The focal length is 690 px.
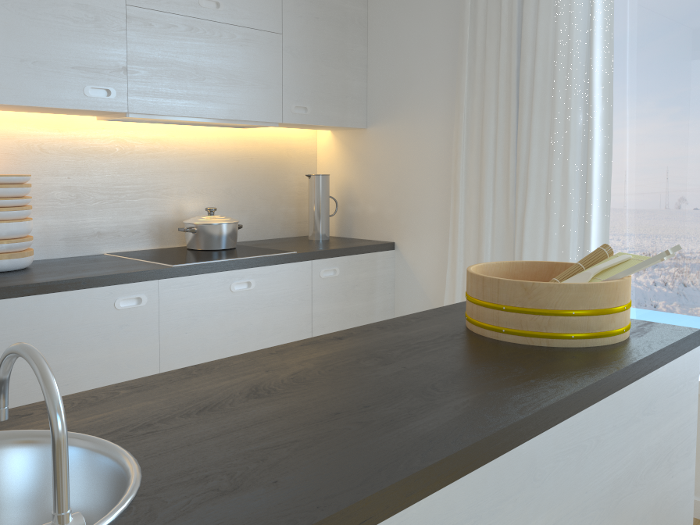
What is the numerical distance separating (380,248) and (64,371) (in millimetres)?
1685

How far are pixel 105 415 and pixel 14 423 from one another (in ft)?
0.42

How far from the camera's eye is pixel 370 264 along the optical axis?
3.51 metres

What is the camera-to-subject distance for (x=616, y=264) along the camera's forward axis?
1.66 meters

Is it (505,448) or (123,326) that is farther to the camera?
(123,326)

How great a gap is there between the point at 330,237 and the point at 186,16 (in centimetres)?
147

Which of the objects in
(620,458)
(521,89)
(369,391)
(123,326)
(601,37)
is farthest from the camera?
(521,89)

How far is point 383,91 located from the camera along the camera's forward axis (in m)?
3.59

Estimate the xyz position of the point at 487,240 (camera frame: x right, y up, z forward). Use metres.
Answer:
(0.62, 0.10, 3.12)

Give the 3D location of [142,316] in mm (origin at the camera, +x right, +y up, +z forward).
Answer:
(-776, -199, 2596)

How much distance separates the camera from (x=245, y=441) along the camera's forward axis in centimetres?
97

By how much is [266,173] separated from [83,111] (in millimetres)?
1237

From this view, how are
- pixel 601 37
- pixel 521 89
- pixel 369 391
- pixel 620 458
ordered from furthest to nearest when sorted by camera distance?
1. pixel 521 89
2. pixel 601 37
3. pixel 620 458
4. pixel 369 391

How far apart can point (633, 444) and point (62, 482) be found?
1.16m

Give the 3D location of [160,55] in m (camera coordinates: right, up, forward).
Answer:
(-0.77, 0.84, 2.76)

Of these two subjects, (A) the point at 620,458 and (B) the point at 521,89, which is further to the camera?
(B) the point at 521,89

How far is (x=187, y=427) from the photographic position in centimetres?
102

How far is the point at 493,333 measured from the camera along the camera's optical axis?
156cm

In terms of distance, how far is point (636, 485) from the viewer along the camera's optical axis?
4.70 ft

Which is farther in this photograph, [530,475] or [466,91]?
[466,91]

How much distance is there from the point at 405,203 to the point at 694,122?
1.40 metres

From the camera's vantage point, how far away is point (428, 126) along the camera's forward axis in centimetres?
341

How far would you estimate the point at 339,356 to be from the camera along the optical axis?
1.41m
